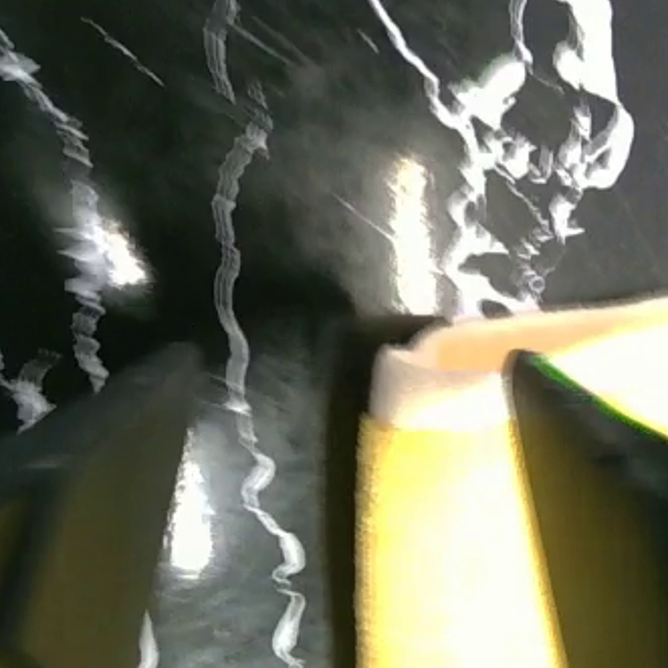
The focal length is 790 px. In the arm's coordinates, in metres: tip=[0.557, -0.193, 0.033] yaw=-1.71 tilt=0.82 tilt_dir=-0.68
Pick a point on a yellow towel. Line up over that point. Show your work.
Yellow towel: at (461, 632)
Spot straight below the gripper: (305, 342)
Gap right in the image ≈ 0.036 m
Gap up in the image ≈ -0.074 m
Image right, in the arm's axes = (cos(yaw), sin(yaw)) = (cos(-1.71), sin(-1.71)) = (-0.139, -0.990)
Image up, in the arm's axes = (-sin(yaw), cos(yaw)) = (0.990, -0.139)
Move = gap right · image right + gap up · image up = 0.036 · (-0.139, -0.990) + (-0.074) · (0.990, -0.139) = (-0.078, -0.025) m
New position = tip + move = (0.557, -0.193) + (-0.078, -0.025) = (0.479, -0.218) m
Length of the move = √((-0.078)² + (-0.025)²) = 0.082 m
Lined up to begin with (within 0.02 m)? 0.082 ≥ 0.02, so no
